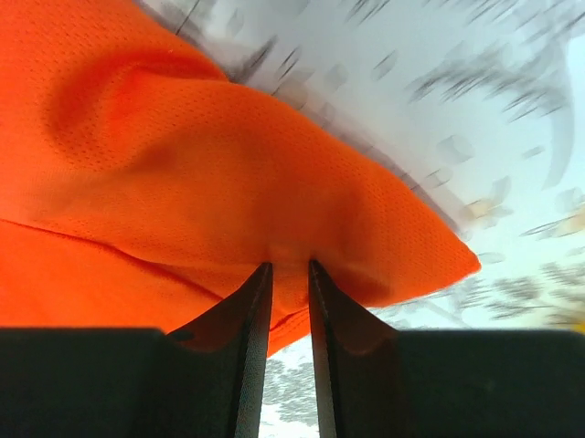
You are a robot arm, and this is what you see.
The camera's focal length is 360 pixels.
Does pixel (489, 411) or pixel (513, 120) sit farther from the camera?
Pixel (513, 120), I'd say.

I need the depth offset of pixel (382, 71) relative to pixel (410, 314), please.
Around -79 mm, I think.

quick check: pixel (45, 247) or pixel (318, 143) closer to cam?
Pixel (318, 143) is closest.

